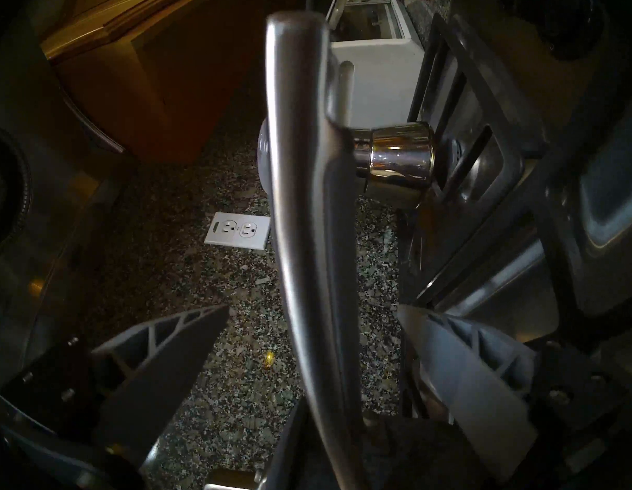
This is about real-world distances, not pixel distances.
(1) Let me check the distance from the spot at column 210, row 301 to the spot at column 151, row 344.
Solution: 34.9 cm
(2) From the camera's point of view, is the spot at column 533, row 128 or the spot at column 151, row 344 farther away?
Solution: the spot at column 533, row 128
(3) Estimate how far the spot at column 400, row 120 lies from the spot at column 147, row 147 in the physical scene.
Solution: 53.7 cm
(4) Find the depth of the spot at column 210, row 301.
Solution: 39.2 cm
(5) How much distance separates the camera from the spot at column 436, row 265?
Solution: 21.8 cm
(6) What is the distance between the camera and the spot at column 147, row 147?
Solution: 50.7 cm
(7) Which is closest to the camera between the spot at column 472, row 270 and the spot at column 400, row 120?
Solution: the spot at column 472, row 270
